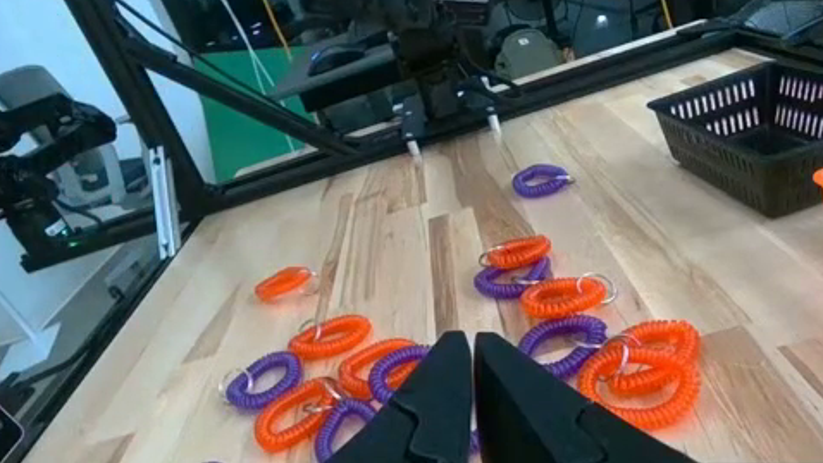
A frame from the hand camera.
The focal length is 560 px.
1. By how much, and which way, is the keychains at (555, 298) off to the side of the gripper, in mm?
77 to the right
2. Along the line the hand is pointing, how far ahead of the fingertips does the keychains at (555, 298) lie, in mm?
236
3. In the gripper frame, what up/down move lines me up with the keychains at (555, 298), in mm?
97 down
